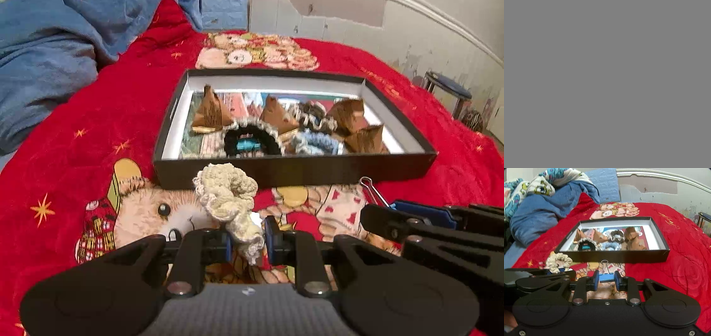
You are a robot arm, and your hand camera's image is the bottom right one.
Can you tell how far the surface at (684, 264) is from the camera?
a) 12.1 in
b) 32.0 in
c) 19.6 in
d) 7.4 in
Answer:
d) 7.4 in
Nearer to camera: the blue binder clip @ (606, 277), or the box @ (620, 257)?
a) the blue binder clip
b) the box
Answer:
a) the blue binder clip
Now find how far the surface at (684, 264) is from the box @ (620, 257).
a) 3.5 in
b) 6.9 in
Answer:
b) 6.9 in
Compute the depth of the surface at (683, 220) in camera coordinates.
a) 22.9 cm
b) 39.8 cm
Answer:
b) 39.8 cm
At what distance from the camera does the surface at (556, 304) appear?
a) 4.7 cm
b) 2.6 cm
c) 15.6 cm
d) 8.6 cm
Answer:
a) 4.7 cm
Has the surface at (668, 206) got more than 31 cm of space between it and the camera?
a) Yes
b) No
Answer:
a) Yes
